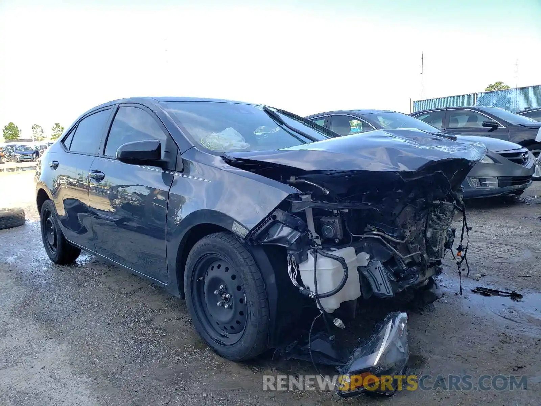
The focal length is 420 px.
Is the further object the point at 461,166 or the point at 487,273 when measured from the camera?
the point at 487,273

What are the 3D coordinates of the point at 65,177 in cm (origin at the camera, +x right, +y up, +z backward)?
(-206, 26, -424)

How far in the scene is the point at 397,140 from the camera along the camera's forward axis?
250 centimetres

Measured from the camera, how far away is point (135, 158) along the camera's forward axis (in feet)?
9.66

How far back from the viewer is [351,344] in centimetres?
265

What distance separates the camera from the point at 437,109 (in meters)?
8.88

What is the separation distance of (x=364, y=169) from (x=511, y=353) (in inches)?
60.9

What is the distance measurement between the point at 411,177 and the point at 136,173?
201cm

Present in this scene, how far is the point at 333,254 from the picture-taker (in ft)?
7.55

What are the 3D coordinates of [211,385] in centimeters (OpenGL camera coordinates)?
(-34, -106, -244)

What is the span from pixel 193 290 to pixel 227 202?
0.71 meters

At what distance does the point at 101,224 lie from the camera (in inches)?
144

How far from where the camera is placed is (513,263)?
4.21 metres

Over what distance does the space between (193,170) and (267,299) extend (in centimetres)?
100

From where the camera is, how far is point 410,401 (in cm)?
221

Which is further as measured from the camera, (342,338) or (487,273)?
(487,273)

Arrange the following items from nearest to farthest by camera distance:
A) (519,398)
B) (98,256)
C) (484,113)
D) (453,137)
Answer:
(519,398) < (453,137) < (98,256) < (484,113)

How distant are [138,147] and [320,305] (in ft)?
5.39

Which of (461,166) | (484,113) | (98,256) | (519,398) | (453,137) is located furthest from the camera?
(484,113)

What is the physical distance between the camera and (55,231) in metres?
4.75

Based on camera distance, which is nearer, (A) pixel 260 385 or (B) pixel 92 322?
(A) pixel 260 385

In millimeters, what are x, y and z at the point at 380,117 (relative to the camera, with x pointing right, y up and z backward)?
(1790, 1394, -6852)

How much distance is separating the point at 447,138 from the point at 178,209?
1.93 metres
